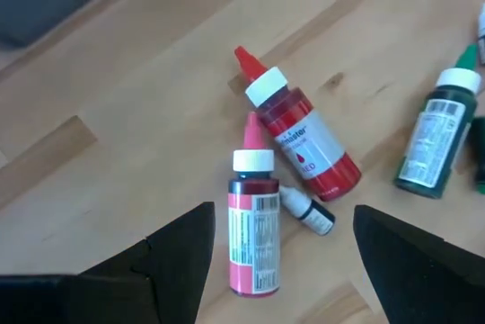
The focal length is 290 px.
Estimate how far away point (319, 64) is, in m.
0.220
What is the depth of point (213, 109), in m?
0.209
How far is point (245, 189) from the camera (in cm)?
18.3
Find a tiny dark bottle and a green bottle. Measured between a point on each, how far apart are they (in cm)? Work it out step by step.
Tiny dark bottle: pixel (311, 214), depth ≈ 20.4 cm
Green bottle: pixel (436, 135), depth ≈ 20.4 cm
Difference across the image ≈ 10.5 cm
Depth difference = 20.4 - 20.4 = 0.0 cm
Straight-line distance = √(difference across the image² + depth difference²) = √(10.5² + 0.0²) = 10.5 cm
